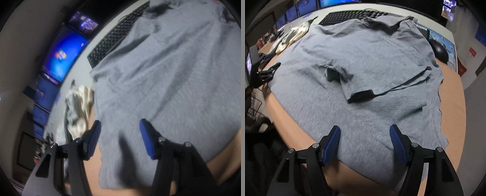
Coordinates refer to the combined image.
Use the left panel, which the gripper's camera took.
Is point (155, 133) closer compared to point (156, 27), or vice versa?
point (155, 133)

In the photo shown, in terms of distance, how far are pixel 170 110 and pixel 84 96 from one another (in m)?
0.243

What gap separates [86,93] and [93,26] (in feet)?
1.831

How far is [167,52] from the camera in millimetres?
135

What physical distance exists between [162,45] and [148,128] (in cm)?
15.0

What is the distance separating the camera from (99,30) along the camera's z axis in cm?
53.4

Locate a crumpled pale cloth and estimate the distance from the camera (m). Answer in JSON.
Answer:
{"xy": [79, 108], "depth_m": 0.258}

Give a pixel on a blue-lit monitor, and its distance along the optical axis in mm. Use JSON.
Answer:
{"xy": [64, 55], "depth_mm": 603}

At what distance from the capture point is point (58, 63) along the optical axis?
2.047 feet

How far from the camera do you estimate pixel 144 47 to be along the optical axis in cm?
18.1

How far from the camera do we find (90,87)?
31.8 cm

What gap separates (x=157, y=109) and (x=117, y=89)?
97 millimetres

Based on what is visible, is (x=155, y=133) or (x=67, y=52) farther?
(x=67, y=52)

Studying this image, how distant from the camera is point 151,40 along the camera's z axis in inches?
6.77

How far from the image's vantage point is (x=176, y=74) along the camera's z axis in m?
0.113

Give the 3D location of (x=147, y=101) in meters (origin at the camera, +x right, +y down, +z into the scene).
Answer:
(0.040, 0.004, 0.137)

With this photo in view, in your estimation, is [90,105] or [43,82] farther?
[43,82]

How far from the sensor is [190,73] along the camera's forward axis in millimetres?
101

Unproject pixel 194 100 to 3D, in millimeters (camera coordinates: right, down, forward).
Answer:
(89, 2, 88)
